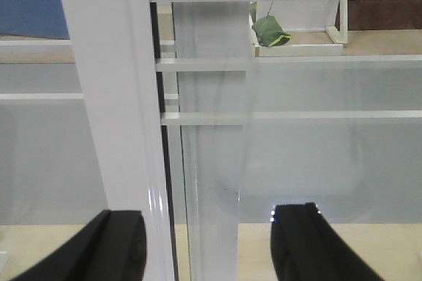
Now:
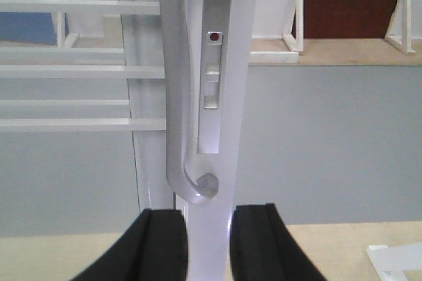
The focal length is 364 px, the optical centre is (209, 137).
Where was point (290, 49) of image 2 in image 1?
[334, 41]
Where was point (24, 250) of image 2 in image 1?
hidden
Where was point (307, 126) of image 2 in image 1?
[353, 121]
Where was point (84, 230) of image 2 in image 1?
hidden
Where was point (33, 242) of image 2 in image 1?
hidden
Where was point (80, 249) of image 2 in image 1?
hidden
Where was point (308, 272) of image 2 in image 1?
on the gripper
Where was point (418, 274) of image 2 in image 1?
out of view
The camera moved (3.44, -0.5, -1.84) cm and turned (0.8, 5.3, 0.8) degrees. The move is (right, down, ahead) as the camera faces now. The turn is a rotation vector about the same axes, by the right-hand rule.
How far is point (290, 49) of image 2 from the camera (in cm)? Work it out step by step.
Match in image 1: (334, 41)
Lens distortion: small
With the camera's turn undone = (334, 41) rotated by (-0.8, -5.3, -0.8) degrees = (296, 47)
Disparity in x = 296 - 290 = 6 px, too small to triangulate
Depth by eye ≈ 285.0 cm
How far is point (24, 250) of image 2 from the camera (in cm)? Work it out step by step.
Match in image 1: hidden, so can't triangulate
Depth by eye ≈ 117.3 cm
